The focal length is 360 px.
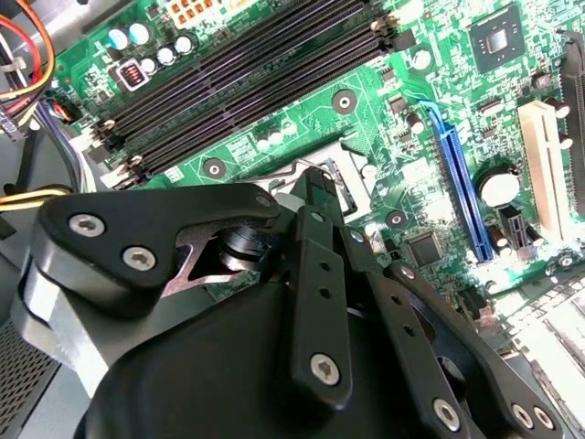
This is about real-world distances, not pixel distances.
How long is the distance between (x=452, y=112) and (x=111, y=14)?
165 mm

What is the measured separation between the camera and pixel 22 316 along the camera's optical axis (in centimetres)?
7.9

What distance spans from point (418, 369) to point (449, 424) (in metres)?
0.011

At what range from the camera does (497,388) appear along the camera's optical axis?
8.6cm

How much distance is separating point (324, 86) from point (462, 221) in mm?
112

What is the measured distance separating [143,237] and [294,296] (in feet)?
0.116

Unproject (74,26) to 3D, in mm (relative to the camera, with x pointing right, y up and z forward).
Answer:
(-98, 86, 162)

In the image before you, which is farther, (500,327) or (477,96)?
(500,327)

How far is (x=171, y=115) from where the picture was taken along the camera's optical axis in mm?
170

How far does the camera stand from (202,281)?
0.106 metres

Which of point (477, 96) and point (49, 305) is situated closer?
point (49, 305)

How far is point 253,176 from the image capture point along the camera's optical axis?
0.630 ft

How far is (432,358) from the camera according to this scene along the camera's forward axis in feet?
0.264

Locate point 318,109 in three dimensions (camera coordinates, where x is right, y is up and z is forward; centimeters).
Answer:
(1.3, 5.2, 17.5)

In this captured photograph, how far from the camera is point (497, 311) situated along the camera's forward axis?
9.02 inches

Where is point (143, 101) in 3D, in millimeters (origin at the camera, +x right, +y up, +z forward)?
(-69, 53, 166)

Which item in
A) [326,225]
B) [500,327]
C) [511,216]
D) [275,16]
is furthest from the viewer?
[500,327]

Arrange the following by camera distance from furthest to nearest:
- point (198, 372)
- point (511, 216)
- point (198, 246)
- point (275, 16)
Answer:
point (511, 216)
point (275, 16)
point (198, 246)
point (198, 372)

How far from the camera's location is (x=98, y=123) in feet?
0.552

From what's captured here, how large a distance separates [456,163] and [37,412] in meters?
0.199

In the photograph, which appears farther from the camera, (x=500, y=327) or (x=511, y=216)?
(x=500, y=327)

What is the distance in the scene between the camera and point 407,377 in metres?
0.072

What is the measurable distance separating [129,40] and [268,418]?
0.157 meters
